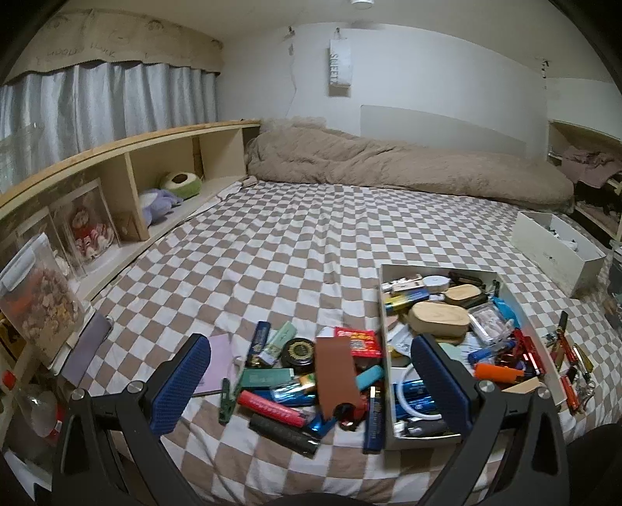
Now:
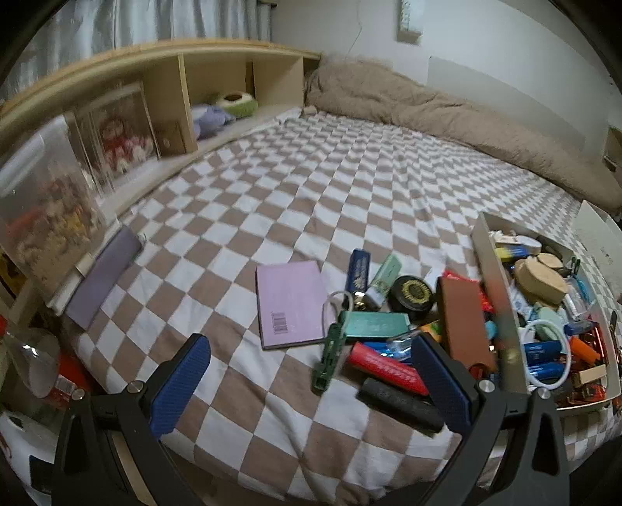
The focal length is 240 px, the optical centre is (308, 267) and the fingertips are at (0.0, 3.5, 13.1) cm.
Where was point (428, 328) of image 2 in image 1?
[305, 378]
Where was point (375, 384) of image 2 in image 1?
[258, 418]
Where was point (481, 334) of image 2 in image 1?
[349, 380]
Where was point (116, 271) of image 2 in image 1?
[95, 345]
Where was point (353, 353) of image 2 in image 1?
[240, 398]
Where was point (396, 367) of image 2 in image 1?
[273, 406]
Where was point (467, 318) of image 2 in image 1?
[336, 369]
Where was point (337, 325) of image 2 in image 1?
[229, 381]
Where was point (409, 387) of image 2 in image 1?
[284, 421]
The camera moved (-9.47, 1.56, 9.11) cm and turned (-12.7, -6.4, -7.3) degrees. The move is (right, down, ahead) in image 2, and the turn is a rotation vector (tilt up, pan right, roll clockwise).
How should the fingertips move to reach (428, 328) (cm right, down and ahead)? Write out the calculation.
Match in image 1: (305, 378)
Lens distortion: too large to triangulate
Depth by eye ≈ 19.0 cm
Right of the camera ≈ 10.7 cm
Down from the camera ≈ 5.5 cm
From the fingertips = (right, down, depth) − fingertips = (10.7, 5.5, 19.0) − (0.0, 3.5, 13.1) = (10.7, 2.0, 5.9) cm
If I closed now, would that point be between the fingertips? no
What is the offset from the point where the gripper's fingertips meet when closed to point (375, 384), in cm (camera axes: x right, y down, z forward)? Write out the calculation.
Match in image 1: (258, 418)
Lens distortion: too large to triangulate
Depth by eye ≈ 16.0 cm
Right of the camera ≈ 5.0 cm
Down from the camera ≈ 8.8 cm
From the fingertips = (right, down, depth) − fingertips = (5.0, 8.8, 16.0) − (0.0, 3.5, 13.1) = (5.0, 5.3, 2.9) cm
If I closed now, would that point be between the fingertips? no
